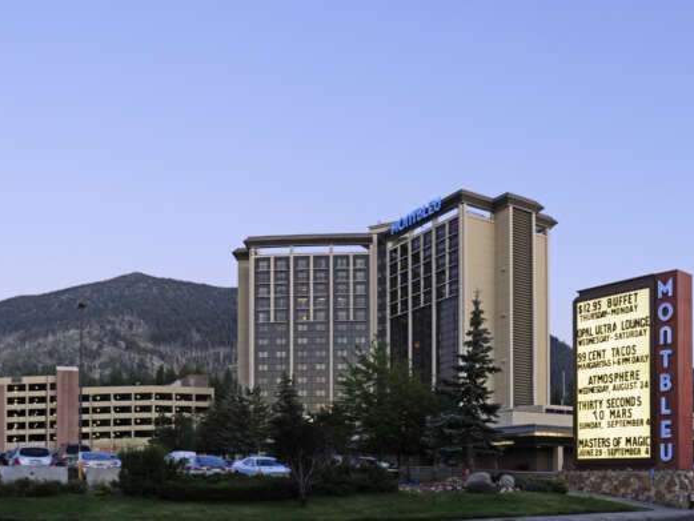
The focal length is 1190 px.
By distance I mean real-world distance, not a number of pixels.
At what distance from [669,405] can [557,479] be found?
10.6 m

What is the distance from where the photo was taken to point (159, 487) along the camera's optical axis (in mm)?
48489

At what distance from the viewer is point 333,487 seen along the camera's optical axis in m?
52.5

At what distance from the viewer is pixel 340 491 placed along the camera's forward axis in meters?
52.6

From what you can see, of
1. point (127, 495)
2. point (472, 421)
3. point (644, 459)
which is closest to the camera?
point (127, 495)

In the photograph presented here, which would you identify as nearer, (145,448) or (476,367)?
(145,448)

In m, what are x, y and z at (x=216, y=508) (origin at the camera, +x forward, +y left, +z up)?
(46.60, 5.01, -9.58)

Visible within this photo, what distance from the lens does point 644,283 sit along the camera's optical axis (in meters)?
58.8

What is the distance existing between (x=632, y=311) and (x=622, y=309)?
912 millimetres

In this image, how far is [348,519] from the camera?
1826 inches

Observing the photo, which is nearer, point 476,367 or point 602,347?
point 602,347

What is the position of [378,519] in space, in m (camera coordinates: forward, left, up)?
(46.79, -1.27, -10.14)

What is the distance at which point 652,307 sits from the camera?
57.8 m

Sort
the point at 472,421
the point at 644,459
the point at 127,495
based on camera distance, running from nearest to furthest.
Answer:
the point at 127,495 < the point at 644,459 < the point at 472,421

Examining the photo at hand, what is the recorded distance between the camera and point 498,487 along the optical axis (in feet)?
192

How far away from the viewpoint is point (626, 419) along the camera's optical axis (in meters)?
59.8

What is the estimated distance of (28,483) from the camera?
1885 inches

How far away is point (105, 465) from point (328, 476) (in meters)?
13.3

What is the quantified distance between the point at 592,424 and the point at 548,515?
40.9ft

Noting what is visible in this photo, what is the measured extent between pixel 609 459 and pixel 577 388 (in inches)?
183

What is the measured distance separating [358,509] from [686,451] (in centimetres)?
1779

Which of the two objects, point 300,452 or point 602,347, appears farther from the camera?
point 602,347

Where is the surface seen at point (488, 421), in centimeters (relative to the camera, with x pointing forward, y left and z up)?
(7900, -942, -1076)
